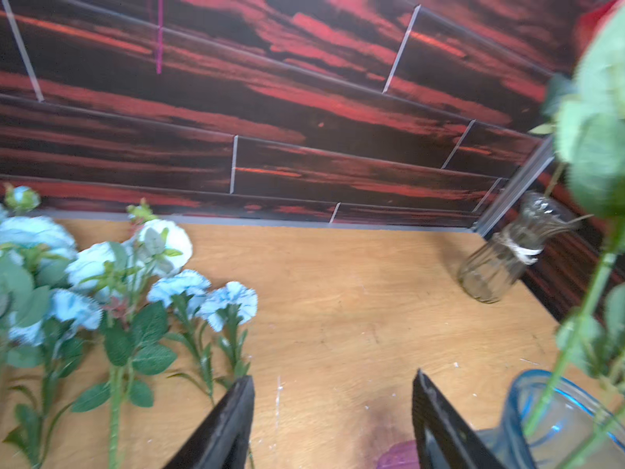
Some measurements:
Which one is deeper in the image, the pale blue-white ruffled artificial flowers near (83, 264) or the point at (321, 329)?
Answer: the point at (321, 329)
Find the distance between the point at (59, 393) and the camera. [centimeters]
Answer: 27.4 centimetres
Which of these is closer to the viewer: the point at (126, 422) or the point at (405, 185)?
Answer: the point at (126, 422)
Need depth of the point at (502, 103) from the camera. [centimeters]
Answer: 51.0 centimetres
